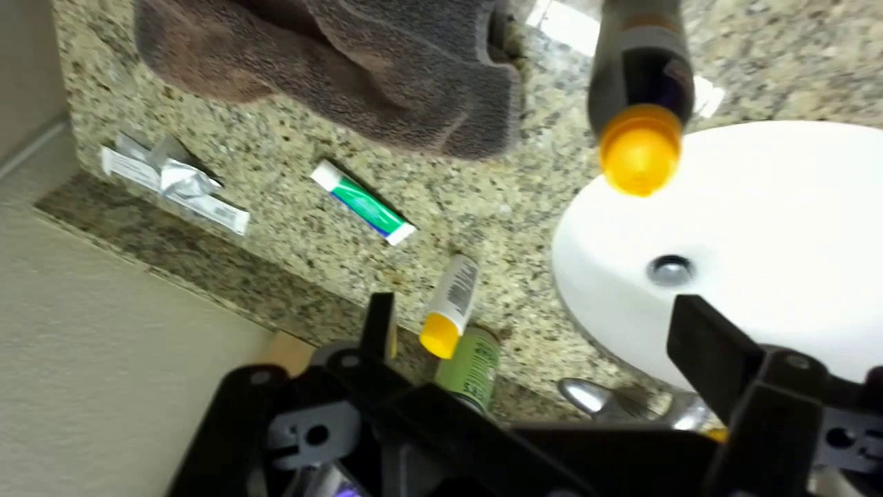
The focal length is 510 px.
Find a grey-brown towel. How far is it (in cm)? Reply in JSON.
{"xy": [384, 63], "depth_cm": 38.8}
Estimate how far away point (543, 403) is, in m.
0.67
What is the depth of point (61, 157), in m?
0.60
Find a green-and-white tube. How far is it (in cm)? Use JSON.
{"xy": [329, 177], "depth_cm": 49.7}
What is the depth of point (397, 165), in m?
0.49
